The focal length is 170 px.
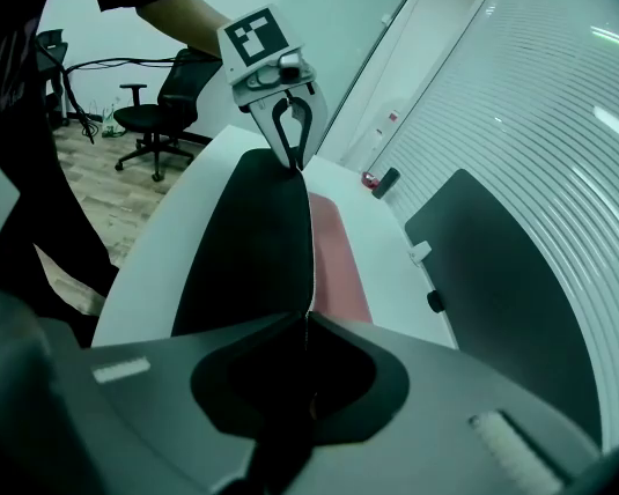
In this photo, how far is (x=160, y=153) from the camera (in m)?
1.21

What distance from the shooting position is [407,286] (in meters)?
0.36

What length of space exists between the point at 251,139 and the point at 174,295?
0.48 meters

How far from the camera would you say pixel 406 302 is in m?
0.33

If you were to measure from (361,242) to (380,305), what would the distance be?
145mm

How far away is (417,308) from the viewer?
330 millimetres

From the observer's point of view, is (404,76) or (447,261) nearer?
(447,261)

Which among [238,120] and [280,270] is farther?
[238,120]

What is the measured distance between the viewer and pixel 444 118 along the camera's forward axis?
0.39 metres

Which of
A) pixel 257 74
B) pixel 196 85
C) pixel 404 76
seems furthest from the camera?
pixel 404 76

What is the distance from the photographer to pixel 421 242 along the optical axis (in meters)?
0.42

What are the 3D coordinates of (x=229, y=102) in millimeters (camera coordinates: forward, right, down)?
(1231, -760, -1348)

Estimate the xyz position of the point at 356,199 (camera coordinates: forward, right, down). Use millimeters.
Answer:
(506, 144, -144)

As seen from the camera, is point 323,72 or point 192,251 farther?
point 323,72

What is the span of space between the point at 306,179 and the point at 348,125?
164.6 centimetres

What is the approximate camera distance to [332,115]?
1.29 meters

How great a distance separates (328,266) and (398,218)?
1.300 ft

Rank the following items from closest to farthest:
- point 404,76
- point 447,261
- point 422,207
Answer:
point 447,261 → point 422,207 → point 404,76

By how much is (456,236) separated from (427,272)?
0.11 m

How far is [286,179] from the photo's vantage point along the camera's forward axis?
0.21 m

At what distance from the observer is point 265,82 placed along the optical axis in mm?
142

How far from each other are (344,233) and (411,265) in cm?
21.2

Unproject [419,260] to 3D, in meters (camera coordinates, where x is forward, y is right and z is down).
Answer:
(0.418, 0.287, 0.040)
